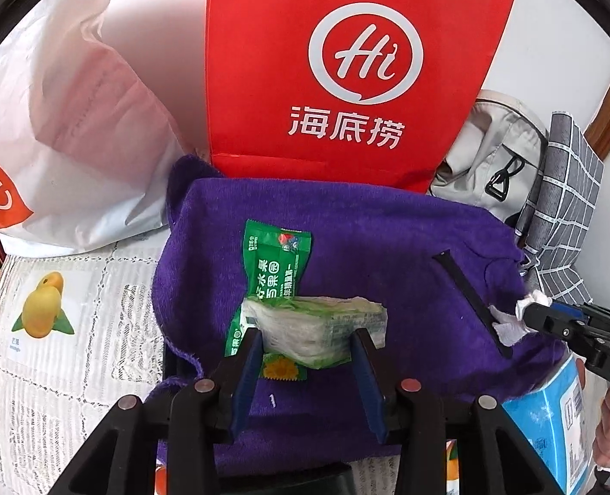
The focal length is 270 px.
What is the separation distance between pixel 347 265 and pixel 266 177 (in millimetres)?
106

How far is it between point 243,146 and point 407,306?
192mm

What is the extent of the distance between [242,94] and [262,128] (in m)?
0.034

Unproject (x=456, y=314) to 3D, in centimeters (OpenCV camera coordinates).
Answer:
(14.1, 6.0, 21.0)

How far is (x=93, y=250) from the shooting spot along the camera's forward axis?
0.603 ft

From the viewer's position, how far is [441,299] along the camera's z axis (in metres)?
0.218

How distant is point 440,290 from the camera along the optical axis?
0.224 metres

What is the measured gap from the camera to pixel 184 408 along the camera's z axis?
6.0 cm

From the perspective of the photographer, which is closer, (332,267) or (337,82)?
(337,82)

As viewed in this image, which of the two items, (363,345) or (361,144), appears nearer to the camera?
(363,345)

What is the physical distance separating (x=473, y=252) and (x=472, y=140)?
129 millimetres

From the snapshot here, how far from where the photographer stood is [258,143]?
206 millimetres

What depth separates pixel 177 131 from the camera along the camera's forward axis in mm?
197

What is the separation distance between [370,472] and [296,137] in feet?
0.843

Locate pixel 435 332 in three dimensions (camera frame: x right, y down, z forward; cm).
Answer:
(11.0, 7.0, 19.5)

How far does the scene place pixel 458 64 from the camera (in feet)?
0.485

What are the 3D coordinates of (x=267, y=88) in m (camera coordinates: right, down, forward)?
(-0.027, -0.117, 0.166)

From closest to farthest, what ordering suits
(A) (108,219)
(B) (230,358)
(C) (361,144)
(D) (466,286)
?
(B) (230,358), (A) (108,219), (C) (361,144), (D) (466,286)

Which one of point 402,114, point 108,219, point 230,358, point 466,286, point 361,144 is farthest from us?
point 466,286

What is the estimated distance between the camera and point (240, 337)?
6.36 inches

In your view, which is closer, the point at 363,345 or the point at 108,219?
the point at 363,345

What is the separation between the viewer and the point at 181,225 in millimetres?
179

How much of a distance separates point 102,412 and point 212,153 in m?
0.224
